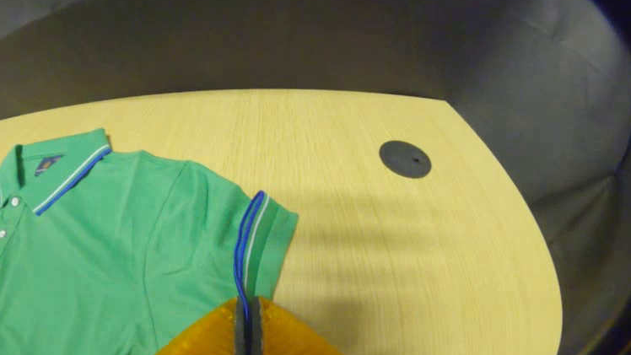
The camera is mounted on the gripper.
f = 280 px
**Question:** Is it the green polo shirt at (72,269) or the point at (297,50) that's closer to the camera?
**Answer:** green polo shirt at (72,269)

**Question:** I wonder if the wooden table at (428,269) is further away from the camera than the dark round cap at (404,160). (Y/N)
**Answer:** N

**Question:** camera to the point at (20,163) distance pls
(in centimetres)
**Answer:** 16.9

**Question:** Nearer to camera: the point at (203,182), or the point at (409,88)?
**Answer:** point at (203,182)

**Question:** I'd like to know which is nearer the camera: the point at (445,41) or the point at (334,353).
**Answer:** point at (334,353)

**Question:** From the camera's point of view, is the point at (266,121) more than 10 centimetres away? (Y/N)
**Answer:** Y

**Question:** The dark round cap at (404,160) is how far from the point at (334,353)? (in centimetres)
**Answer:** 20.3

